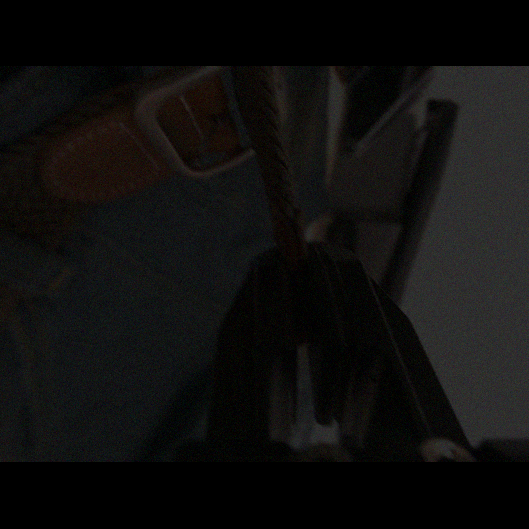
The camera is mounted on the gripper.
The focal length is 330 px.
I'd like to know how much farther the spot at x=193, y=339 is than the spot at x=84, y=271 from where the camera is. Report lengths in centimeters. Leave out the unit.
9.8

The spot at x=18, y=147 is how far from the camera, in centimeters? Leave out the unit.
10.5

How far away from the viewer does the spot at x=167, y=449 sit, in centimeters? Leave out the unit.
23.2

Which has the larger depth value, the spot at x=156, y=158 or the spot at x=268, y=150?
spot at x=156, y=158

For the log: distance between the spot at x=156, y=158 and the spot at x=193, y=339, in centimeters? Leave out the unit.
16.6

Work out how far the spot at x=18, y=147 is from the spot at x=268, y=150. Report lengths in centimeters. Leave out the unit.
8.8

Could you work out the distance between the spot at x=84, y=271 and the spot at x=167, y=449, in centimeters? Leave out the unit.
15.3

